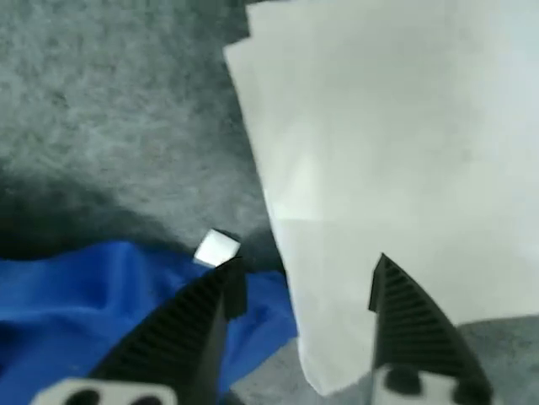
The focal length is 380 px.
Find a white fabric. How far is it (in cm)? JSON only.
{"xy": [392, 117], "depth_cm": 14.2}
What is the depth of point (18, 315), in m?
0.137
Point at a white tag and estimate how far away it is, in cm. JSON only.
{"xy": [217, 248], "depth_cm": 15.8}
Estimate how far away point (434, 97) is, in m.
0.140
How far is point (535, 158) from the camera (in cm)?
15.0
